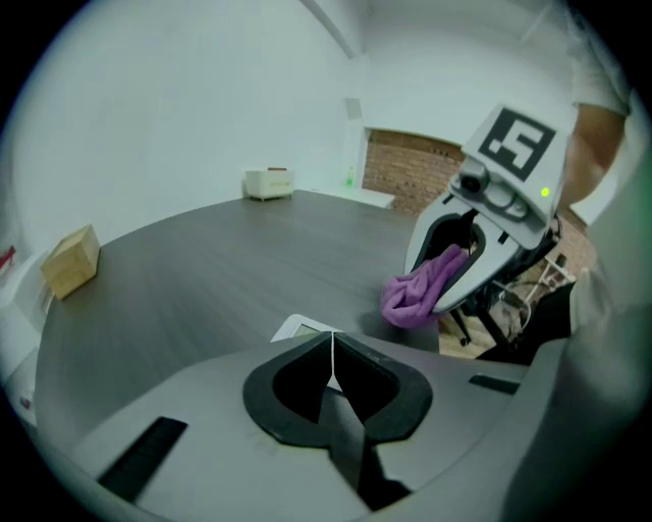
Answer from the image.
the surface at x=355, y=177 distance from lens - 60.3 in
the surface at x=397, y=135 distance from lens - 52.2 in
the surface at x=308, y=137 distance from lens - 34.4 in
the surface at x=385, y=160 distance from lens - 59.4 in
the surface at x=289, y=346 distance from lens - 3.1 in
the surface at x=405, y=285 distance from lens - 5.3 in
the surface at x=387, y=212 observed depth - 27.9 in
